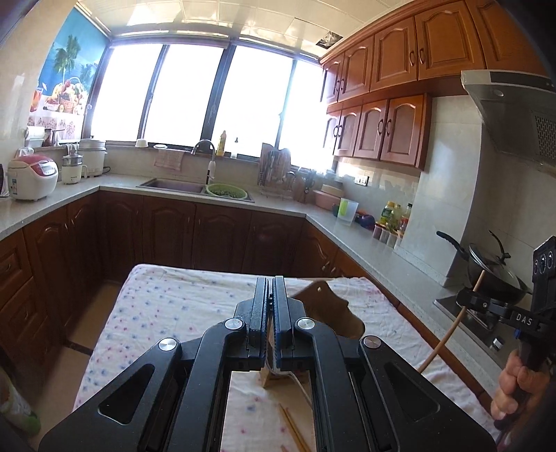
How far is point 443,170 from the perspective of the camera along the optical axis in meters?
0.713

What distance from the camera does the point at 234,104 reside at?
69.01 inches

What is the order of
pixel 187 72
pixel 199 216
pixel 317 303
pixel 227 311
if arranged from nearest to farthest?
pixel 317 303, pixel 227 311, pixel 199 216, pixel 187 72

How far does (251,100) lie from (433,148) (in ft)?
5.302

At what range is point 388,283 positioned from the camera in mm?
650

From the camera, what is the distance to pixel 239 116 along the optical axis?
70.87 inches

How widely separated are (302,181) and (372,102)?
868mm

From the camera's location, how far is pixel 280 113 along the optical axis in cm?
185.6

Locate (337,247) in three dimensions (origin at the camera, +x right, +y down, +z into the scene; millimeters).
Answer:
(345, 93, 1022)

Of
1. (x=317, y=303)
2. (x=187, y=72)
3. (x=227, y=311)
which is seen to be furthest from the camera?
(x=187, y=72)

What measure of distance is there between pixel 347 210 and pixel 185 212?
1.031m

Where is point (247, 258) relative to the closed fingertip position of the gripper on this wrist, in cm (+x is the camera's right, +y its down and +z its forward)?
(-13.5, 17.3, 132.0)

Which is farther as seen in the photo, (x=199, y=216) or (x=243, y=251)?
(x=243, y=251)

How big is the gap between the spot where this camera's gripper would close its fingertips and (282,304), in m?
0.040

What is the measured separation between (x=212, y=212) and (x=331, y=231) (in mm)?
718

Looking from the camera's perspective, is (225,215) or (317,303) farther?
(225,215)

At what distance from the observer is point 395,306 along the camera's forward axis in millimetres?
601

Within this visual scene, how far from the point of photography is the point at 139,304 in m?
0.395

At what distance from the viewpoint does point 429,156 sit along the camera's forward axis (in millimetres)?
797

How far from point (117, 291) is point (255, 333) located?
1.633m

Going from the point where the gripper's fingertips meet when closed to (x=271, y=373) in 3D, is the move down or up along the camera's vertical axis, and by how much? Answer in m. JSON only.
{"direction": "down", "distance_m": 0.187}

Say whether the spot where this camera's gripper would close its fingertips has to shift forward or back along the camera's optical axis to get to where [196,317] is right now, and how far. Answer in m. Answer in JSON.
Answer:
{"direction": "forward", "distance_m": 0.286}

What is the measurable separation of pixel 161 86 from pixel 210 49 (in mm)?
600

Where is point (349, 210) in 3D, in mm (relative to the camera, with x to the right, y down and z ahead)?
(535, -114, 1331)

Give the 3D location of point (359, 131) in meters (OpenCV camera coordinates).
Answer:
(0.649, -0.676, 1.301)

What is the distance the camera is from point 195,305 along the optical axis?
45.3 cm

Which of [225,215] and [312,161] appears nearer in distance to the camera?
[225,215]
